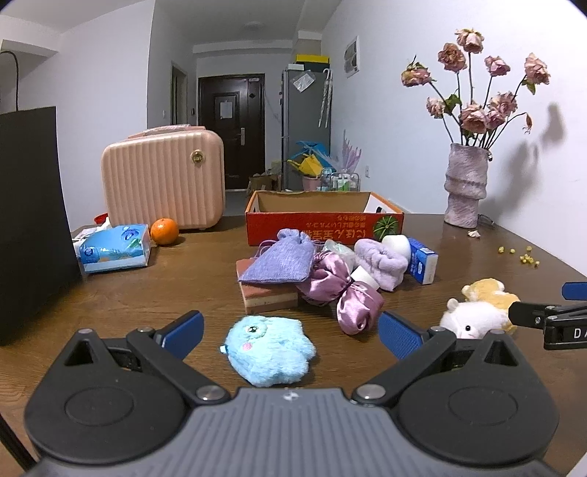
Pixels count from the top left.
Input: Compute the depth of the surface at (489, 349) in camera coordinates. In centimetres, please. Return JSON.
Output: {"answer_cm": 7.1}
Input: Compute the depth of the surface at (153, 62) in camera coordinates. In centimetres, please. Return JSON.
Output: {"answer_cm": 216.7}
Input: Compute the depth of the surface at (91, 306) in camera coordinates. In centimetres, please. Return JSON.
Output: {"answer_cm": 33.0}
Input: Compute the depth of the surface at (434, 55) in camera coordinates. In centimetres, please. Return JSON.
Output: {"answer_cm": 93.2}
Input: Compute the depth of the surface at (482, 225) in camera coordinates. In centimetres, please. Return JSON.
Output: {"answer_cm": 71.9}
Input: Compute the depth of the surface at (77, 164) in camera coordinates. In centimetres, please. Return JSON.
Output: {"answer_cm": 228.6}
